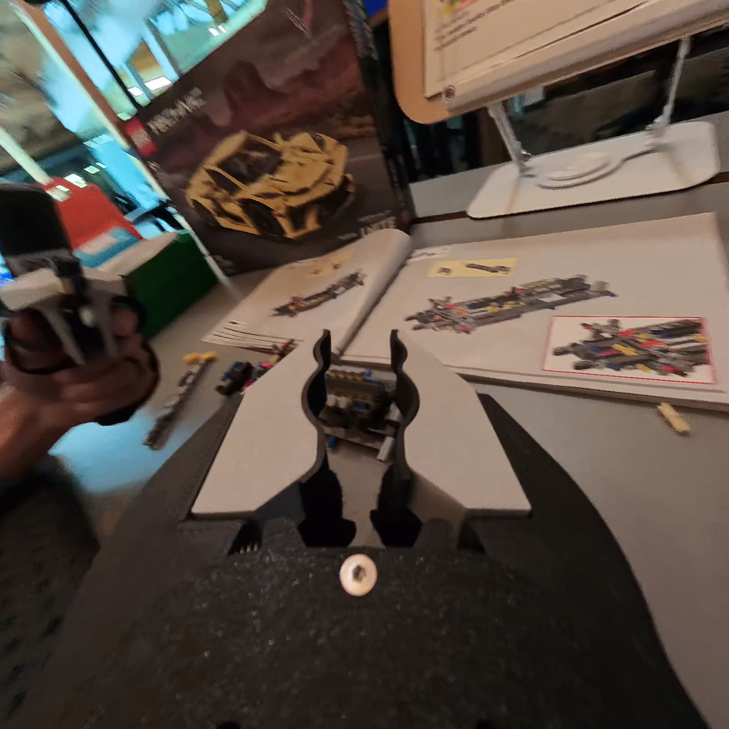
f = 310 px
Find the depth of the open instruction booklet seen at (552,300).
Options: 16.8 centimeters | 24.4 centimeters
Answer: 24.4 centimeters
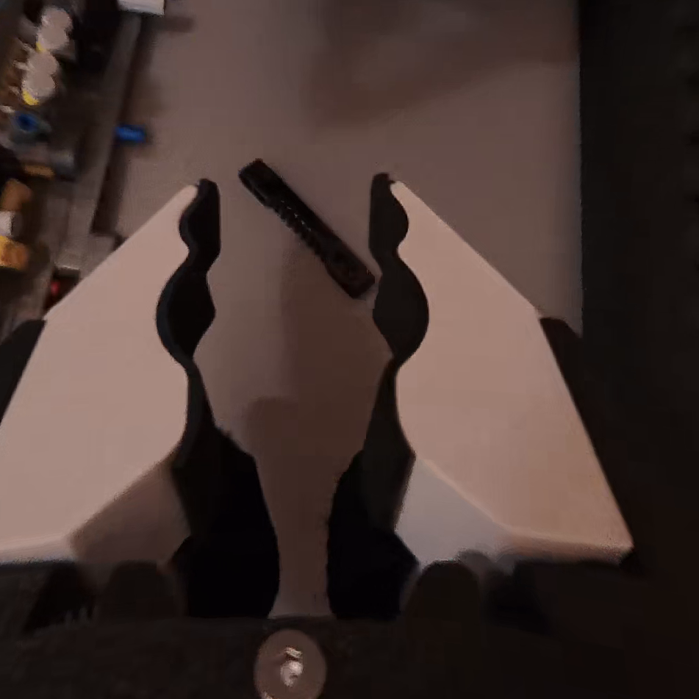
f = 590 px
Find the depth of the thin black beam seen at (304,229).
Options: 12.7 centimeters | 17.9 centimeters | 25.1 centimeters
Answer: 17.9 centimeters
